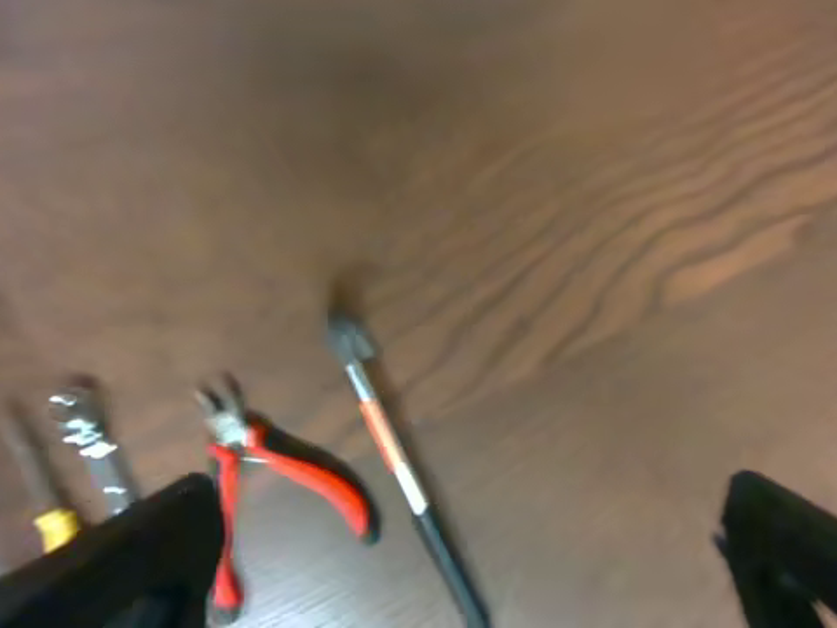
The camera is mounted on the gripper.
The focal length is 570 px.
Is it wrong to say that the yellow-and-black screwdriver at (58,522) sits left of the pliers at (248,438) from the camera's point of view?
no
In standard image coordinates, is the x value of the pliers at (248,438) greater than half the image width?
no
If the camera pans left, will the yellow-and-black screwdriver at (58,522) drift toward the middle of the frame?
yes
